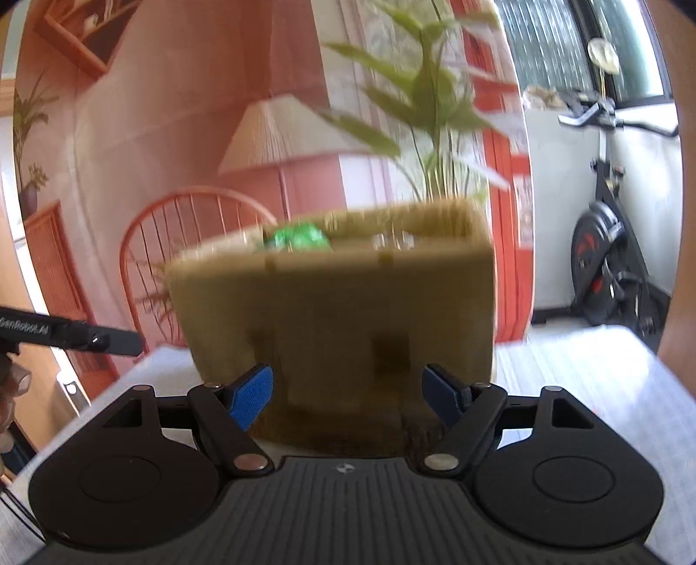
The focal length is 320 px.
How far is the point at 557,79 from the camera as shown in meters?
1.20

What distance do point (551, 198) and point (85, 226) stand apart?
1.75 m

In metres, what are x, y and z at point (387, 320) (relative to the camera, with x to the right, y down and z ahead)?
(0.029, 0.021, 0.221)

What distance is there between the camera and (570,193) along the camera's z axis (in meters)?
1.23

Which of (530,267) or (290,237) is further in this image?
(530,267)

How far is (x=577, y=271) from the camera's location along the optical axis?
117.8cm

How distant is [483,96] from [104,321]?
959 mm

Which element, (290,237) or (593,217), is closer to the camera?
(290,237)

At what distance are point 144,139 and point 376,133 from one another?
0.45 m

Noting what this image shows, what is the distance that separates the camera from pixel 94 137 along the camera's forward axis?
47.9 cm

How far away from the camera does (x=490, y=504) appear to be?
1.65 inches

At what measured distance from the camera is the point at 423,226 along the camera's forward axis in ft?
1.23

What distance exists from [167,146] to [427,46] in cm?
52.3

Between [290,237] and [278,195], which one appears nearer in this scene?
[290,237]

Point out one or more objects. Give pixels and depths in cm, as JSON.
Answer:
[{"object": "green snack packet", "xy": [300, 237], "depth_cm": 36.8}, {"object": "basket", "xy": [339, 312], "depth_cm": 23.0}]

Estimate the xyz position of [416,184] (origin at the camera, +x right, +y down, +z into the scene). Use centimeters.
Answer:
(12.7, -19.1, 55.7)

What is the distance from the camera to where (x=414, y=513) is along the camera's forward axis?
4.3 cm

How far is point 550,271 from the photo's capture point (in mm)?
1385
